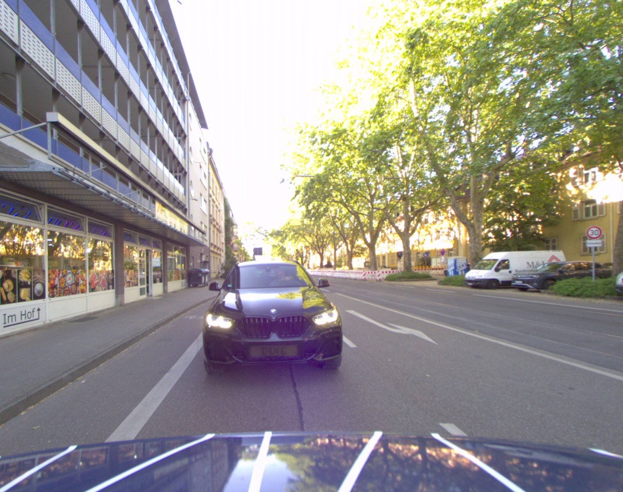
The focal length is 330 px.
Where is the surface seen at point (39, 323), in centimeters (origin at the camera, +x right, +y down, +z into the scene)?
(-643, 180, 675)

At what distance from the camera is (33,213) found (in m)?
6.92

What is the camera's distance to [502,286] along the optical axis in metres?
21.8

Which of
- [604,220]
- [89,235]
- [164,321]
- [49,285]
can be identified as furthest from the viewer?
[604,220]

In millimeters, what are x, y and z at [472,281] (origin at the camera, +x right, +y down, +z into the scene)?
(10100, 2364, 22506)

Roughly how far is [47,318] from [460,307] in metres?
13.1

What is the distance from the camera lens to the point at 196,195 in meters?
27.4

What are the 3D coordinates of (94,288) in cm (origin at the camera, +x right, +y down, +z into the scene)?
(-691, 134, 939)

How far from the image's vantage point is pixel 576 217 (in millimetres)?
31910

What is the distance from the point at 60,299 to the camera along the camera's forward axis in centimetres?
762

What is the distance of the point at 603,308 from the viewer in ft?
43.8

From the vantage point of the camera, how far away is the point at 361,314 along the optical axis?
438 inches

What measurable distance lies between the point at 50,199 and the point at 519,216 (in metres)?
39.0

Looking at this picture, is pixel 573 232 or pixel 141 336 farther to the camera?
pixel 573 232

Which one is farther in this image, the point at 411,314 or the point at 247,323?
the point at 411,314

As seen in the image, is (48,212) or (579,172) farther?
(579,172)

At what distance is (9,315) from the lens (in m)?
5.85

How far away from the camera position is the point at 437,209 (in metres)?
43.4

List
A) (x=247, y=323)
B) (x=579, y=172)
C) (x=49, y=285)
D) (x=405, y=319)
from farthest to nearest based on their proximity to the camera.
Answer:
1. (x=579, y=172)
2. (x=405, y=319)
3. (x=49, y=285)
4. (x=247, y=323)

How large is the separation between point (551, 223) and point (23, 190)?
120 ft

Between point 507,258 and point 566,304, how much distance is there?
7.59 m

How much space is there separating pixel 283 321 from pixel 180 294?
15169 mm

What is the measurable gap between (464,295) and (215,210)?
32703mm
